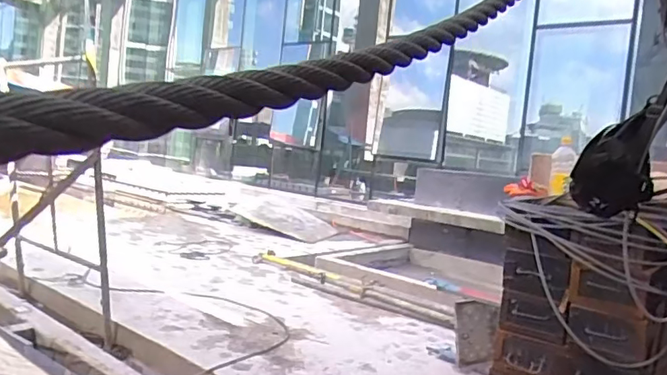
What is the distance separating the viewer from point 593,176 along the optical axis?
128.7cm

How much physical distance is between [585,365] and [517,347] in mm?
218

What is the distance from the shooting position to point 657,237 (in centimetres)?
168.3

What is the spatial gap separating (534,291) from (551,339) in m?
0.163

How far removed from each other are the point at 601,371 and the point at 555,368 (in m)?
0.139

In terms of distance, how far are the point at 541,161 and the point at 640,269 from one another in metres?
0.990

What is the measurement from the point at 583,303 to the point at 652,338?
0.709ft

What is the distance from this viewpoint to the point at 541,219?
178.3cm

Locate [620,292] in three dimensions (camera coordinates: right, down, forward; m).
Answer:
(0.890, 0.325, 1.675)

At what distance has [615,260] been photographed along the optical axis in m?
1.668

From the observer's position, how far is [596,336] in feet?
5.591

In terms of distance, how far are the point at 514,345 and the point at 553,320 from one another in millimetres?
171

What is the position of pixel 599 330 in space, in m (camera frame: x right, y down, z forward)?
(0.837, 0.449, 1.701)

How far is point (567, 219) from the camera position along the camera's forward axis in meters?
1.742

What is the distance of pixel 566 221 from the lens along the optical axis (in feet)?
5.727

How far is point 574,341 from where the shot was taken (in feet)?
5.726

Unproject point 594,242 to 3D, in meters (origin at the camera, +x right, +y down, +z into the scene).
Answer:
(0.824, 0.171, 1.698)

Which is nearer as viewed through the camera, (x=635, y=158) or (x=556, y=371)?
(x=635, y=158)

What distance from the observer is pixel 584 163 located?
1.319m

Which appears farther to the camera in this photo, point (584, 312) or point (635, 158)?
point (584, 312)

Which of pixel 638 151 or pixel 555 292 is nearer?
pixel 638 151
